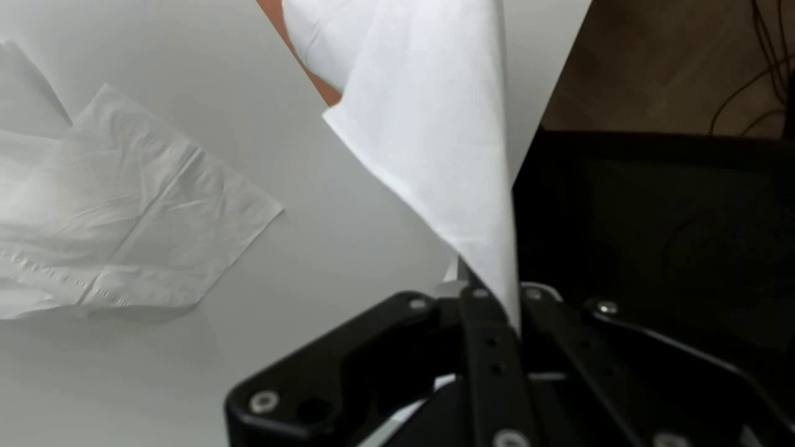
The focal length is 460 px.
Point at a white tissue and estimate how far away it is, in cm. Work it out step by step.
Position in the image: (133, 218)
Opposite edges: (38, 309), (190, 141)
Size in the image = √((190 - 38)² + (309 - 141)²) = 227 px
Real size ≈ 23.1 cm
Distance = focal length × real size / size in the image = 460 × 23.1 / 227 = 46.8 cm
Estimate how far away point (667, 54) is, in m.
1.330
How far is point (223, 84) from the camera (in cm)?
45.5
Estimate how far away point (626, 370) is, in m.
0.090
